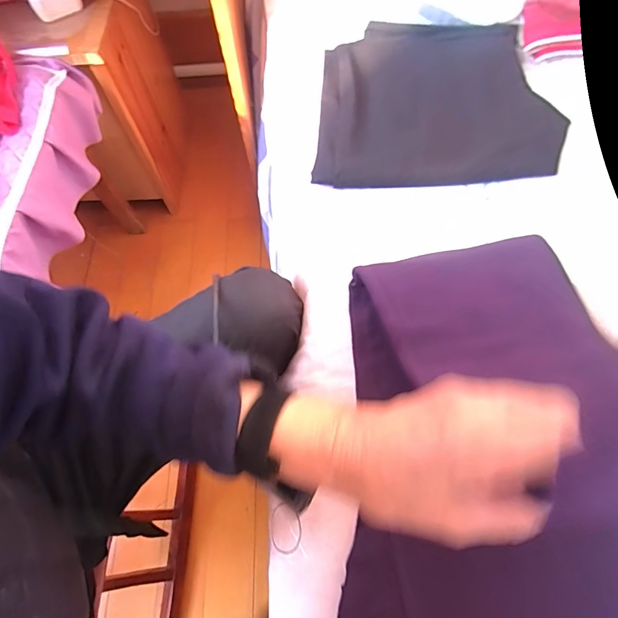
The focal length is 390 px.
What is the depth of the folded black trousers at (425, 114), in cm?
51.2
